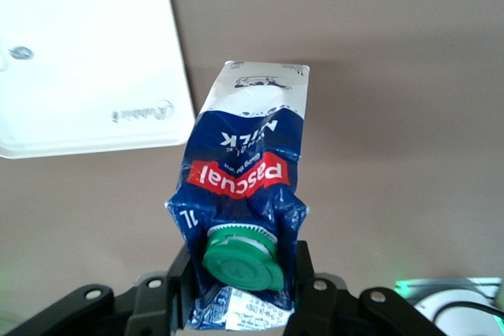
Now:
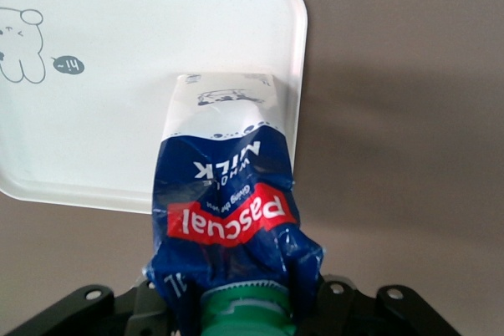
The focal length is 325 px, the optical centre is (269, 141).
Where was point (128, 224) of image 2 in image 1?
[93, 164]
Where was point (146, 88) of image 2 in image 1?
[79, 60]
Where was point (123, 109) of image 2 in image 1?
[67, 78]
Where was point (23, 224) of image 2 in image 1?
[19, 179]
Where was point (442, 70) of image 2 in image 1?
[267, 12]
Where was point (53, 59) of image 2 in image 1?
[10, 51]
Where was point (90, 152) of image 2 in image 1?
[53, 114]
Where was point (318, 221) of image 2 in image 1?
hidden
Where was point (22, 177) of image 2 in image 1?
[9, 142]
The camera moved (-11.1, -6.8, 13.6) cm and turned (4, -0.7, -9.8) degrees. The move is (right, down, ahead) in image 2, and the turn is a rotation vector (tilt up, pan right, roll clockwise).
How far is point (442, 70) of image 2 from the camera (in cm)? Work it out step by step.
Match in image 1: (267, 12)
Lens distortion: small
With the camera's turn undone = (267, 12) rotated by (-4, 0.7, 9.8) degrees = (291, 39)
Disparity in x = 291 - 442 = -151 px
Pixels from centre = 291 - 269 = 22 px
Depth = (focal length * move right - pixels from centre * move ahead) / disparity = (325 * (-11.1) - 22 * 13.6) / (-151) = (-3607.5 - 299.2) / (-151) = -3906.7 / (-151) = 25.9 cm
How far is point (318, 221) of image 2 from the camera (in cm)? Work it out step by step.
Match in image 1: hidden, so can't triangulate
Depth ~ 32.3 cm
